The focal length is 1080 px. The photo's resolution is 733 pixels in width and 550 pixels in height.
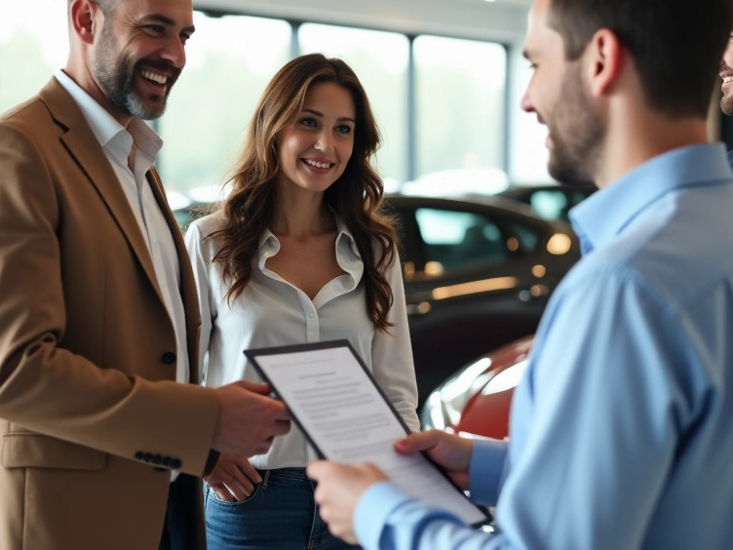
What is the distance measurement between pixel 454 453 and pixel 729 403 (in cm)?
46

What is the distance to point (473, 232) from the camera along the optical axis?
5.47 meters

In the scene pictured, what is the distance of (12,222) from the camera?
1.44m

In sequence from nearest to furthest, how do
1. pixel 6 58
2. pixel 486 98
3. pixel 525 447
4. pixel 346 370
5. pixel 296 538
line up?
pixel 525 447 < pixel 346 370 < pixel 296 538 < pixel 6 58 < pixel 486 98

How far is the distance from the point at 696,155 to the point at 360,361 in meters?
0.61

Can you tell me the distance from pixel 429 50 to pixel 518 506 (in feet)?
41.5

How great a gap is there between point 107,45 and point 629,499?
1161 mm

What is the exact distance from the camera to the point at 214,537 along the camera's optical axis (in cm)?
201

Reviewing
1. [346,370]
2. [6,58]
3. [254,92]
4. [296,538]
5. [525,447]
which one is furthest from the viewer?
[254,92]

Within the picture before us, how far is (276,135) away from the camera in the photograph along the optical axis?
2224 mm

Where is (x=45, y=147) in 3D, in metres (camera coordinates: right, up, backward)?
(-0.46, 0.18, -1.54)

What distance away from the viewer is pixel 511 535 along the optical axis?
0.96 metres

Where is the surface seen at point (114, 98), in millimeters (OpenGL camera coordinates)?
(-409, 286, -1740)

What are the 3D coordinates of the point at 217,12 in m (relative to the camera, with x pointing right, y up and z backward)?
(-1.52, 2.68, -10.95)

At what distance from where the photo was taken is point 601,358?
0.95 metres

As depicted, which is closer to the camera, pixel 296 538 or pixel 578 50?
pixel 578 50

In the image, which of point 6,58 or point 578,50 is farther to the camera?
point 6,58

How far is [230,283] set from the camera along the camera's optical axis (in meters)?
2.11

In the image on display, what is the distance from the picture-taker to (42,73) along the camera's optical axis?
385 inches

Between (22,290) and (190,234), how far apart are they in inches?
31.8

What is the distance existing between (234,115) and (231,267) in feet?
31.7

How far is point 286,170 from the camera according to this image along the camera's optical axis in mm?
2227
